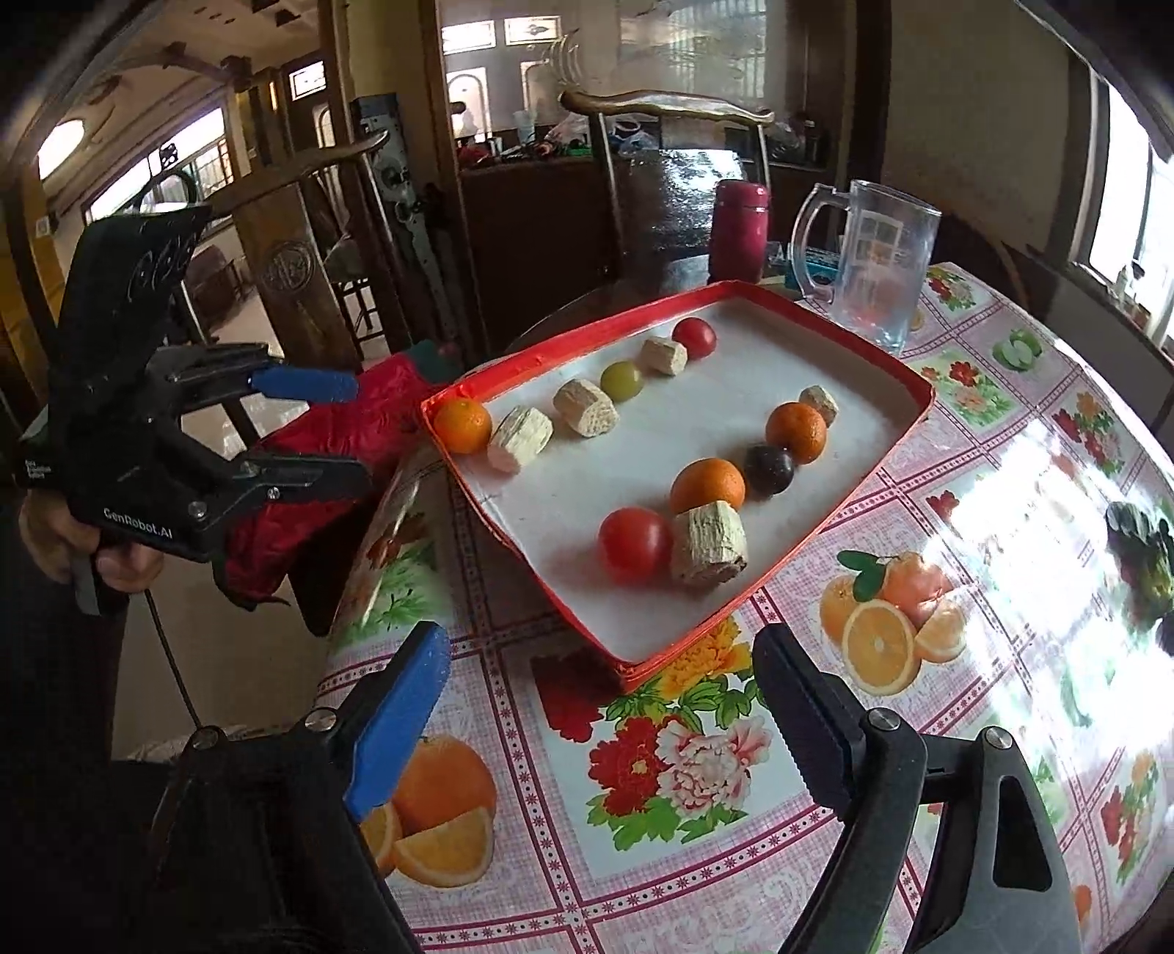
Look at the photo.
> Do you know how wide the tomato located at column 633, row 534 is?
3.1 cm
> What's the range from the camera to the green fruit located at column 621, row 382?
27.7 cm
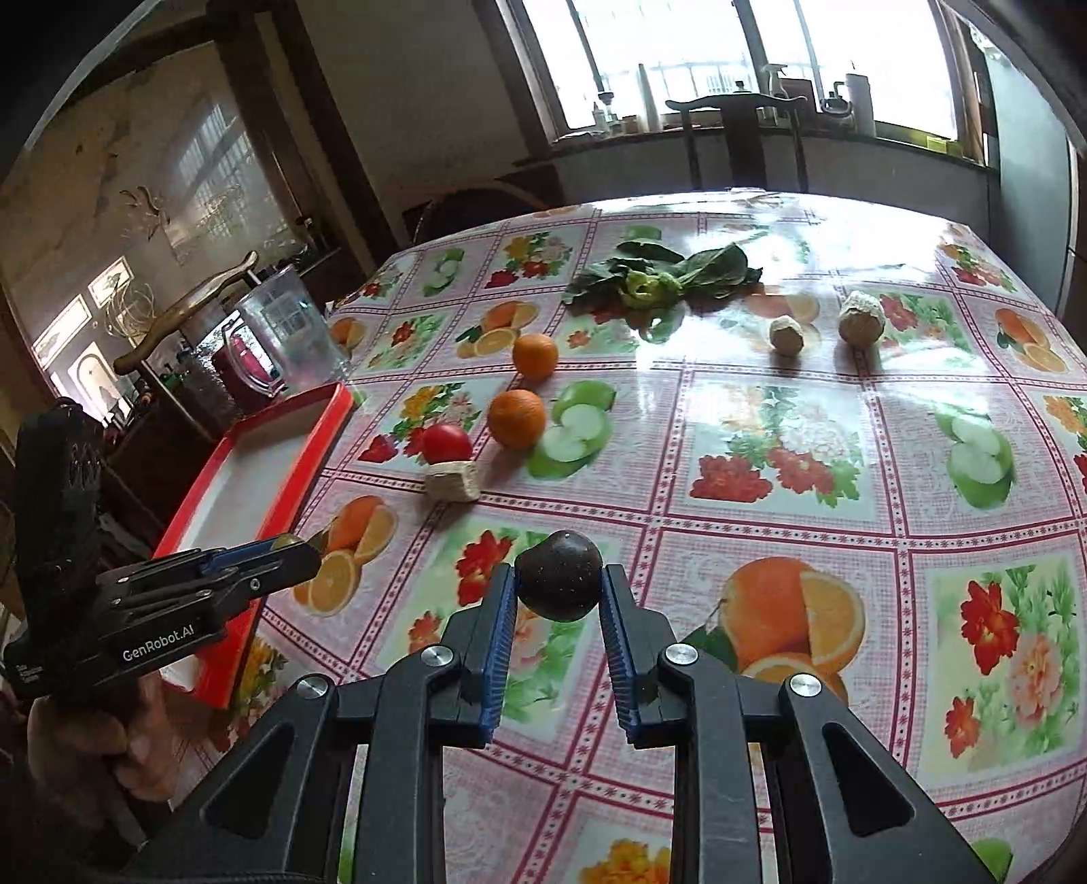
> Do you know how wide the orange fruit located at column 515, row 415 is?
3.5 cm
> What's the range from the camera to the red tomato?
24.5 cm
